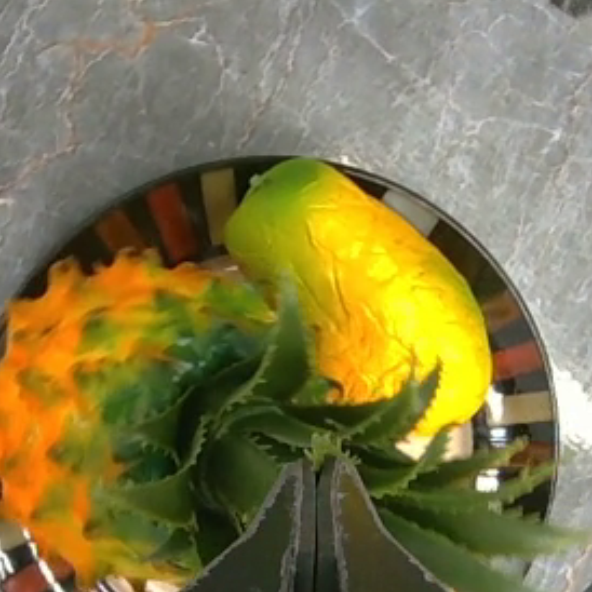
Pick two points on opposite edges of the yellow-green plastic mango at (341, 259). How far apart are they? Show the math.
Physical span: about 10.7 cm
Endpoints: (273, 169), (464, 420)
Span in pixels = sqrt((464 - 273)^2 + (420 - 169)^2) = 315 px
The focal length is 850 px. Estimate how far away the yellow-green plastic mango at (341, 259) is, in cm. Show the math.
Distance from the camera = focal length * physical span / span in pixels = 850 * 10.7 / 315 = 28.9 cm
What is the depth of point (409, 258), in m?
0.276
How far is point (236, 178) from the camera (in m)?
0.301
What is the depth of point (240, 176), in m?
0.301
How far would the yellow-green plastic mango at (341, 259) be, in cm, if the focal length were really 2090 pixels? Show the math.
Distance from the camera = focal length * physical span / span in pixels = 2090 * 10.7 / 315 = 71.0 cm
